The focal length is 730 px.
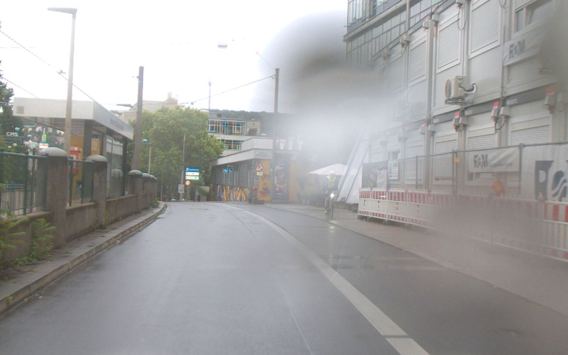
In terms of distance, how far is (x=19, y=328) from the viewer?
6.81m

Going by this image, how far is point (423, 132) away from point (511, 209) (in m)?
7.09

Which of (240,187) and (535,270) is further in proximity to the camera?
(240,187)

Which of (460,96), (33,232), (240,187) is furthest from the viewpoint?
(240,187)

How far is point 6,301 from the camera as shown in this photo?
7329mm

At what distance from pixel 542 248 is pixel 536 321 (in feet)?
18.1

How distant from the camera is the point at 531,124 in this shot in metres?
13.9

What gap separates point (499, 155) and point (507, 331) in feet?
27.9

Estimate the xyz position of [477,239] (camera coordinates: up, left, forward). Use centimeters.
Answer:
(-130, -431, 1644)

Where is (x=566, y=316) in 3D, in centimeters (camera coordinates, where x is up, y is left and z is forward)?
(-139, -296, 778)

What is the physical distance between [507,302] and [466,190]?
8005 mm

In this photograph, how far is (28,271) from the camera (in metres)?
9.40

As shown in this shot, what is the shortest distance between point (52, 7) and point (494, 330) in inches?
433

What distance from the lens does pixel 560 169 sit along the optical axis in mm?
12503

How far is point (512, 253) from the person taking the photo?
44.3 feet

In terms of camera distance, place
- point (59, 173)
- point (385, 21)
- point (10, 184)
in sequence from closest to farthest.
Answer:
point (10, 184)
point (59, 173)
point (385, 21)

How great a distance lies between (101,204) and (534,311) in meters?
11.0

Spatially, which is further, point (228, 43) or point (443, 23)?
point (228, 43)

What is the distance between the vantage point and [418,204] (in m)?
20.5

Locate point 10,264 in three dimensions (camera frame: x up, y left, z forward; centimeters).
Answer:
(-110, 360, 955)

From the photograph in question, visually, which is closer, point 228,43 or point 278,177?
point 228,43

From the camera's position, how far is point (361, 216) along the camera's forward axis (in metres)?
25.7

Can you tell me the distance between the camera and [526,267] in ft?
37.7
